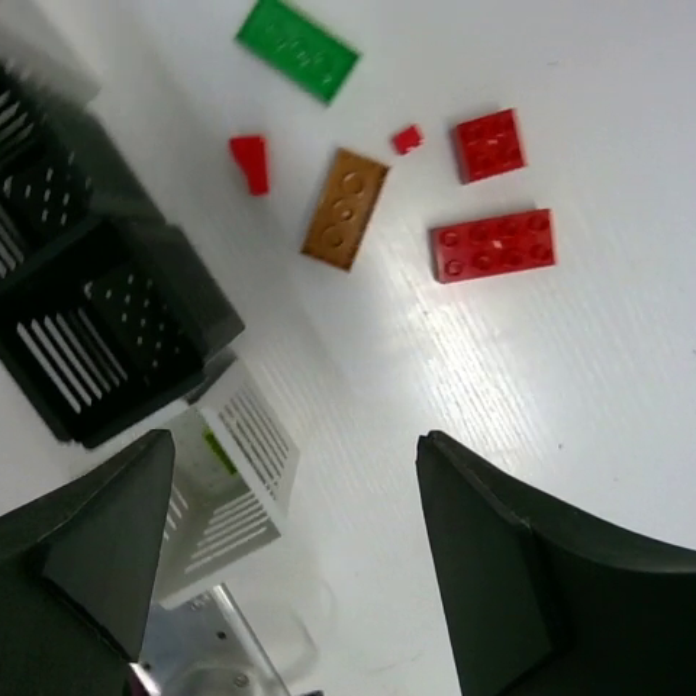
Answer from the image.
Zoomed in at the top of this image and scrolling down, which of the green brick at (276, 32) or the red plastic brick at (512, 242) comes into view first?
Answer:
the green brick
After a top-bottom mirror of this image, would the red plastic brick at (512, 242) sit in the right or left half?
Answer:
right
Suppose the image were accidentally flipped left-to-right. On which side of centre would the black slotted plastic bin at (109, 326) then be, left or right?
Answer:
right
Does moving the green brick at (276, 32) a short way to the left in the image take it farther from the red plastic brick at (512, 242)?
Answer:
yes
